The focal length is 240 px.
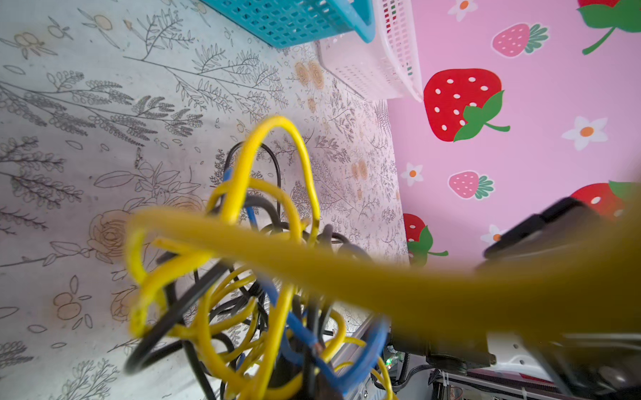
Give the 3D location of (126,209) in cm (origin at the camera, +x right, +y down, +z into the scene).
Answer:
(-11.9, 0.5, 13.9)

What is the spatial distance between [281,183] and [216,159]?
80 millimetres

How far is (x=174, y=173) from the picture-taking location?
0.546ft

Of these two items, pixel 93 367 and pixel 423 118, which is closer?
pixel 93 367

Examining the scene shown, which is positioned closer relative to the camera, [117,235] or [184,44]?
[117,235]

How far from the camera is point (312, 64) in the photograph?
1.175ft

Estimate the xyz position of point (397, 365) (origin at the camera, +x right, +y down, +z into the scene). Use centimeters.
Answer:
(15.1, 30.5, 46.5)

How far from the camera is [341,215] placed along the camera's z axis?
0.37 metres

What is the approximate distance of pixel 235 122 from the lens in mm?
221

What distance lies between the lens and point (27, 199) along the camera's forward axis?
0.10 m

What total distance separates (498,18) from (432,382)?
876 mm

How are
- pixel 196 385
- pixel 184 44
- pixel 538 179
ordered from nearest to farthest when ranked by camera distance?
pixel 196 385
pixel 184 44
pixel 538 179

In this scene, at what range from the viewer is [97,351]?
0.12 meters

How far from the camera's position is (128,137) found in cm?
14.6

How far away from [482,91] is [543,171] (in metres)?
0.22

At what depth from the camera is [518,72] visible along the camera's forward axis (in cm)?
59.1

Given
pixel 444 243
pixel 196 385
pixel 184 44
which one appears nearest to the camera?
pixel 196 385

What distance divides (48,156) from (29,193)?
1.9 centimetres

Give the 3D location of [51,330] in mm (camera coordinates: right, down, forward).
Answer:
(-131, 59, 104)

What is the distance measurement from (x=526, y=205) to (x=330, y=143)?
0.52 meters

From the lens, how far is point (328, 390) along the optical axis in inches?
2.50

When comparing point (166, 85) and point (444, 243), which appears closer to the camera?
point (166, 85)

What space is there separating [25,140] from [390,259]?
542 mm
